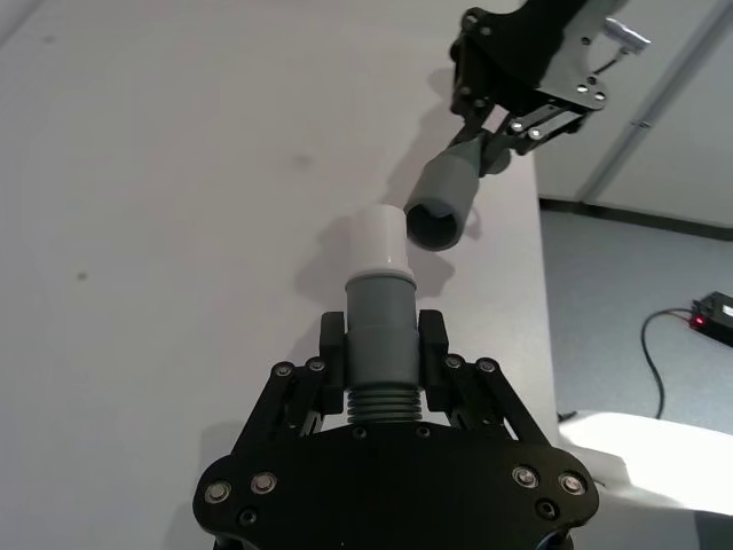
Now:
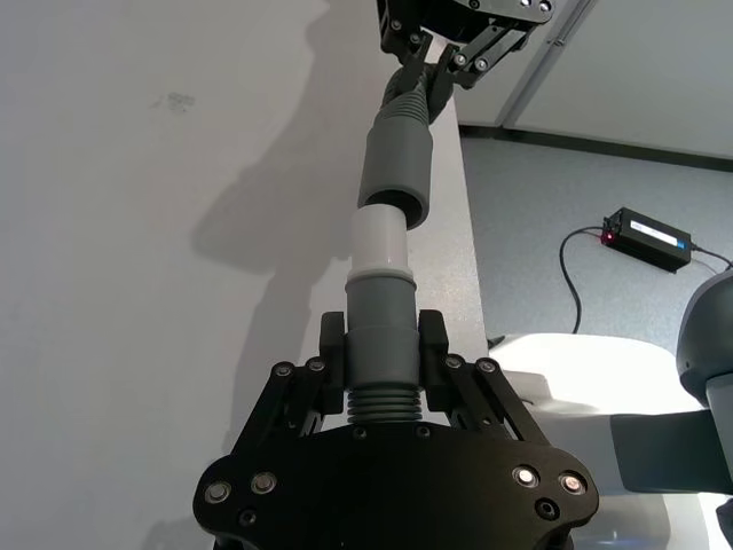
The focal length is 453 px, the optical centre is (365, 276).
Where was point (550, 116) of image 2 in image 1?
[634, 194]
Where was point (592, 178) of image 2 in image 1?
[680, 258]
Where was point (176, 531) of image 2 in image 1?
hidden
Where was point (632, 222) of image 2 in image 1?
[725, 307]
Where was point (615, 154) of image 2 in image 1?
[707, 235]
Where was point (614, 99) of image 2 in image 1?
[705, 180]
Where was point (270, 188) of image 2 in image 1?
hidden
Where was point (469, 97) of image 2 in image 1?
[549, 173]
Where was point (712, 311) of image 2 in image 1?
out of view
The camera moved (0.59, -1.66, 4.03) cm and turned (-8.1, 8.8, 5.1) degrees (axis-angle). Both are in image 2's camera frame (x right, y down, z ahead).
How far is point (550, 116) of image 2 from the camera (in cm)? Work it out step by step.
In image 1: (634, 194)
Lens distortion: small
Without the rotation = (634, 194) rotated by (8.1, -8.8, -5.1) degrees = (545, 114)
Shift in x = 545 - 550 = -5 px, too small to triangulate
Estimated depth: about 121.4 cm
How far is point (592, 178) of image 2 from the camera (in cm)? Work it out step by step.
In image 1: (680, 258)
Lens distortion: small
Without the rotation = (680, 258) rotated by (8.1, -8.8, -5.1) degrees = (586, 174)
Shift in x = 586 - 592 = -6 px, too small to triangulate
Estimated depth: about 138.3 cm
